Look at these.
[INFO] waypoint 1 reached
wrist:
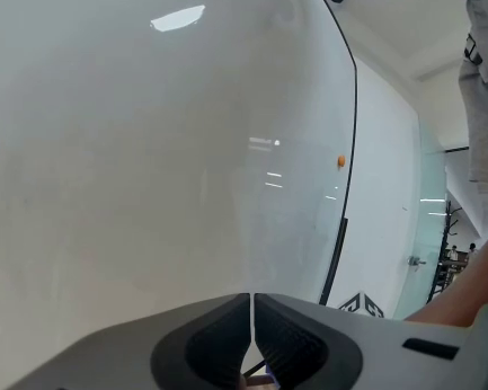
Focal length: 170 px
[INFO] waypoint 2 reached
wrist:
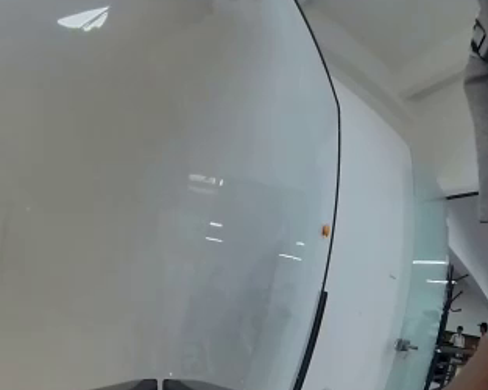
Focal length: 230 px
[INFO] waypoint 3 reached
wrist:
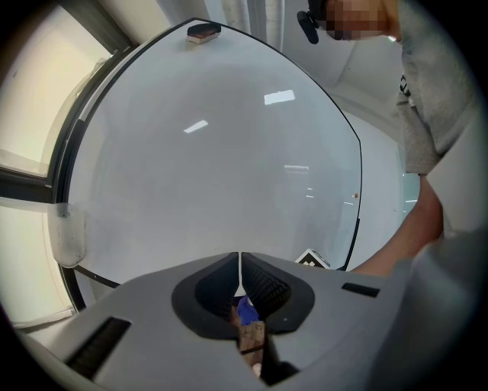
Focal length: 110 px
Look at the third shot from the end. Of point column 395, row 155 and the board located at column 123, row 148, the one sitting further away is point column 395, row 155.
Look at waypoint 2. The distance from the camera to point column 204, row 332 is 17.8 centimetres.
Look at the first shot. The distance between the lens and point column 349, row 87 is 41.4 centimetres.
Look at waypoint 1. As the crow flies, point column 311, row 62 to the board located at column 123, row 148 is 32.1 centimetres.
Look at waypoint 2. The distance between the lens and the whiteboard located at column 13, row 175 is 7.0 centimetres.
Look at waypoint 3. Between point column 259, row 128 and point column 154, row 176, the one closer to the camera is point column 154, row 176.
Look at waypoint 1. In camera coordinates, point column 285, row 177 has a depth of 22.3 centimetres.
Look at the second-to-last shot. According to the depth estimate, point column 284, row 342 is 37.4 centimetres from the camera.
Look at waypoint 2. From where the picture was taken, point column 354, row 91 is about 176.4 centimetres away.
